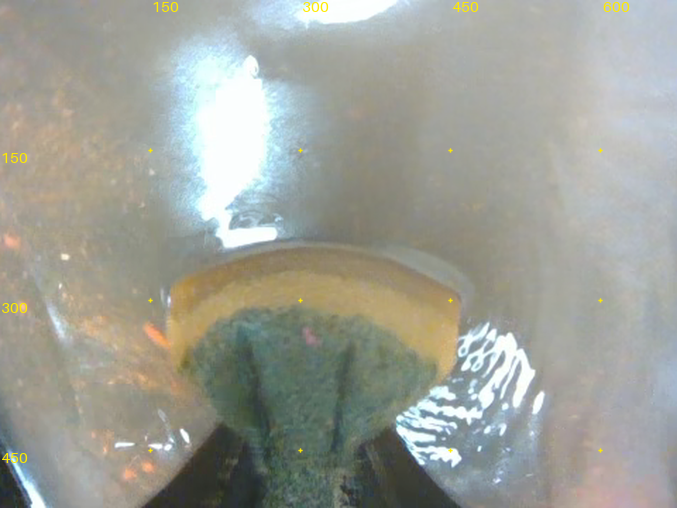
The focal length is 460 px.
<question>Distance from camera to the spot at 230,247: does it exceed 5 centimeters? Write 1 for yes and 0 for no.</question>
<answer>1</answer>
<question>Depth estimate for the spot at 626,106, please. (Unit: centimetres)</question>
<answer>Around 8.2 centimeters</answer>
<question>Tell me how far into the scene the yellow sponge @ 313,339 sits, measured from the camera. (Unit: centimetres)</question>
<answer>Around 6.7 centimeters</answer>
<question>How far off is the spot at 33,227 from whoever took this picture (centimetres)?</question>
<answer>Around 8.8 centimeters</answer>
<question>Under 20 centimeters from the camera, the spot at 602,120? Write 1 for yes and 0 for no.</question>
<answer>1</answer>
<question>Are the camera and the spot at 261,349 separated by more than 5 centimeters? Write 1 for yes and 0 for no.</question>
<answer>1</answer>
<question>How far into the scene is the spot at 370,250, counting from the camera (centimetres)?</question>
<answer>Around 8.1 centimeters</answer>
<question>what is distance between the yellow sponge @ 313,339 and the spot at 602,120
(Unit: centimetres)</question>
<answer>Around 6.3 centimeters</answer>
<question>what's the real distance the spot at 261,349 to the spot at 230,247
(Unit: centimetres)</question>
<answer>Around 2.2 centimeters</answer>
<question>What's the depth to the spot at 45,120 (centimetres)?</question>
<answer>Around 8.1 centimeters</answer>
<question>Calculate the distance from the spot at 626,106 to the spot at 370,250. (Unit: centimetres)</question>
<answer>Around 5.0 centimeters</answer>
